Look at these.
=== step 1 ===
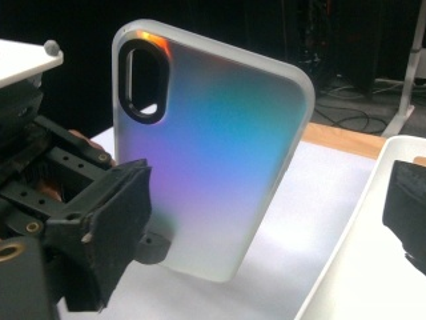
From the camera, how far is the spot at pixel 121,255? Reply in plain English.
Depth: 0.08 metres.
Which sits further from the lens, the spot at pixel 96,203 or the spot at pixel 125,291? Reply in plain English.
the spot at pixel 125,291
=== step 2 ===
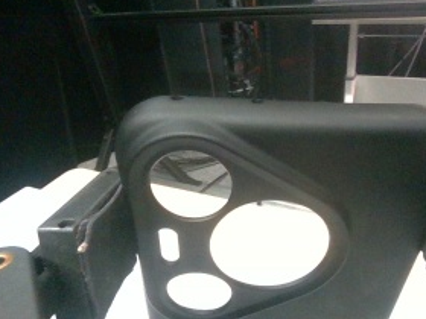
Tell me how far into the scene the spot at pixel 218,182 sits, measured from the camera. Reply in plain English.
Around 1.66 metres.
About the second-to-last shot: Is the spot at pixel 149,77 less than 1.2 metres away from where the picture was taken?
Nope
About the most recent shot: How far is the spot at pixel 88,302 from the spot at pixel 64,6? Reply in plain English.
My estimate is 1.50 metres.
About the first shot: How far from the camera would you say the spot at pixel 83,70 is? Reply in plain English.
The depth is 1.22 metres.
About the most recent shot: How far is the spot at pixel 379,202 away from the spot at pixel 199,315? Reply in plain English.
Just about 0.06 metres.
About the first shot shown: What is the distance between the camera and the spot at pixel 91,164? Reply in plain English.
That's 0.20 metres.
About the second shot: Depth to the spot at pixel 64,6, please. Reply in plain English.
Depth: 1.33 metres.
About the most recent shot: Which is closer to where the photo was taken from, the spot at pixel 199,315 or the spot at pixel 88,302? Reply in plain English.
It's the spot at pixel 88,302.
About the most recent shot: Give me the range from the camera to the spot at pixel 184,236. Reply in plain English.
Looks like 0.09 metres.
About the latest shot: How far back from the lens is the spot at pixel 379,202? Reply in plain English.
Its depth is about 0.08 metres.
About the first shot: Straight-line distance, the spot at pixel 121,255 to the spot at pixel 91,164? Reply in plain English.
Approximately 0.13 metres.
